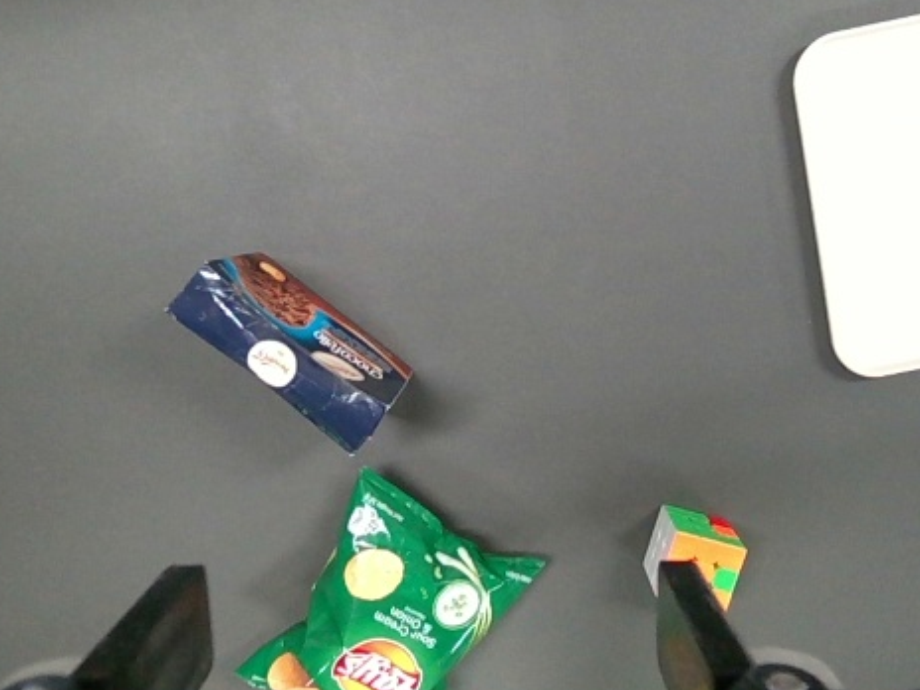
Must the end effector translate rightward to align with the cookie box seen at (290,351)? no
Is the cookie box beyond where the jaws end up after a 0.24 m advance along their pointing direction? yes
